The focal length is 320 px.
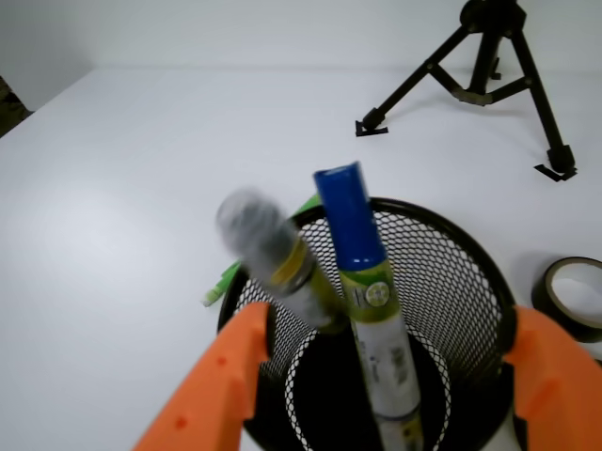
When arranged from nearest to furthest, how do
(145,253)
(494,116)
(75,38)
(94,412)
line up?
(94,412), (145,253), (494,116), (75,38)

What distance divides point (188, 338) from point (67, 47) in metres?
0.576

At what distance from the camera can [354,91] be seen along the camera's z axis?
0.376 m

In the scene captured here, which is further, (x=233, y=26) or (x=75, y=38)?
(x=75, y=38)

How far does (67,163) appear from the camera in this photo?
359 millimetres

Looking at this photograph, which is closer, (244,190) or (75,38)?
(244,190)

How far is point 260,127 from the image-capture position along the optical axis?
1.164ft

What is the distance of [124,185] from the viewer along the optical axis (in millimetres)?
320

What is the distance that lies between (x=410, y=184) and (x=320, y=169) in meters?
0.082

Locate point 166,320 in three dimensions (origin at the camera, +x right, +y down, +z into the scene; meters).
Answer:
(-0.100, 0.061, 0.220)

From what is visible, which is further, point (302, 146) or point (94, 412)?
point (302, 146)

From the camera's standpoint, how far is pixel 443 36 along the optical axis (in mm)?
352

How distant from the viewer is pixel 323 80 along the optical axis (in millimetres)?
402

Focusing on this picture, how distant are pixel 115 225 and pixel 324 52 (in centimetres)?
31.4

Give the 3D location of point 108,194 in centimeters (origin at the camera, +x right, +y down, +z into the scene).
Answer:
(-19.9, -3.7, 31.5)

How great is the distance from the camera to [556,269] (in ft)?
0.619

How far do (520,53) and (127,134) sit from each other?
0.399 meters

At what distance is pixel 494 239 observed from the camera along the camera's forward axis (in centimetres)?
22.8

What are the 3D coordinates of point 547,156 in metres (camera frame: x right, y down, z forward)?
(0.199, -0.063, 0.271)

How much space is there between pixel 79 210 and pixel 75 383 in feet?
0.563

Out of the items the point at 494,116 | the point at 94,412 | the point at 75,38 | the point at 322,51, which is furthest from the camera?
the point at 75,38

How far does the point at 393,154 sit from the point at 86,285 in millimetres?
280

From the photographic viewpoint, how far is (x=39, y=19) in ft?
1.603
